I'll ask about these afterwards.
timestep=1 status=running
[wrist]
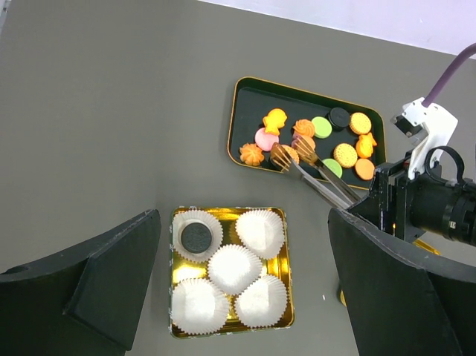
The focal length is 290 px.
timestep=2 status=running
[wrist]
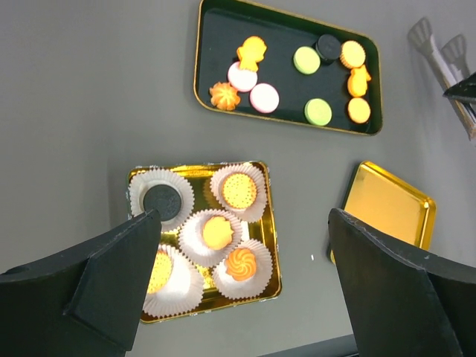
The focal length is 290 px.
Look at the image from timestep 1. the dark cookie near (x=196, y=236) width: 1.8 inches
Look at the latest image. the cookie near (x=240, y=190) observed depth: 15.4 inches
